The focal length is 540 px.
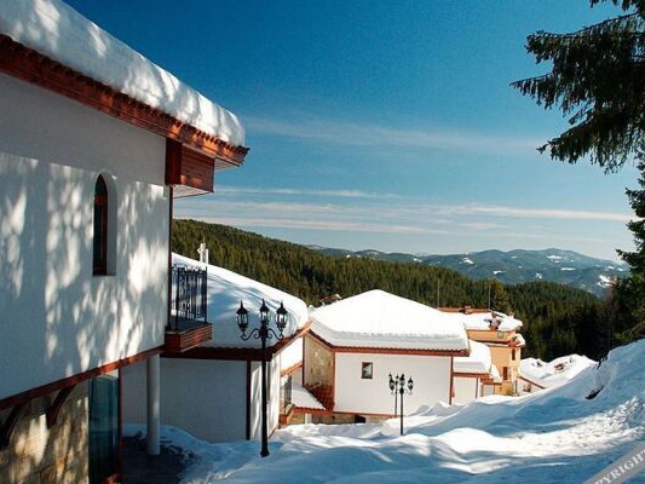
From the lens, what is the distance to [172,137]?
6.54 m

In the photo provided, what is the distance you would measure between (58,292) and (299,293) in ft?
244

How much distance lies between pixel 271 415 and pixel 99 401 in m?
6.14

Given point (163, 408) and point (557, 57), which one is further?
point (163, 408)

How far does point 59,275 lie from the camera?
5.38m

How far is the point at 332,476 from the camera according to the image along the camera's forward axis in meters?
6.40

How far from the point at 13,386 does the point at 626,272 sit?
3225 cm

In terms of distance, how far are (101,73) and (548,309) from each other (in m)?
72.1

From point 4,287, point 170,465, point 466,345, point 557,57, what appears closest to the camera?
point 4,287

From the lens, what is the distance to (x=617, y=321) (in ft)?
148

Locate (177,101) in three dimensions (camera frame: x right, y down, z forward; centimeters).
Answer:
(-175, -171, 657)

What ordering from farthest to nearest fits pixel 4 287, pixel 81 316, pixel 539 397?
pixel 539 397 > pixel 81 316 > pixel 4 287

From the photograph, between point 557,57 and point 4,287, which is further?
point 557,57

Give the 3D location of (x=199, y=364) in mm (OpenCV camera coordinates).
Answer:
(-2671, 2665, 11750)

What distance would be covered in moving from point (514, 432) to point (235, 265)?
2839 inches

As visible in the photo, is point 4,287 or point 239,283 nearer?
point 4,287

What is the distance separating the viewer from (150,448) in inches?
387

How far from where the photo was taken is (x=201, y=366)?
463 inches

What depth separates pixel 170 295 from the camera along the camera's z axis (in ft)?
25.9

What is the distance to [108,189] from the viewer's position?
6370 mm

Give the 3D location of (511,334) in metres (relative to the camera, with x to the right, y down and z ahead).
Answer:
(14.28, 7.00, 40.11)

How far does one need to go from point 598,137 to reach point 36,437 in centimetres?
840

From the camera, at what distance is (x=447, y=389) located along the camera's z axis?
820 inches
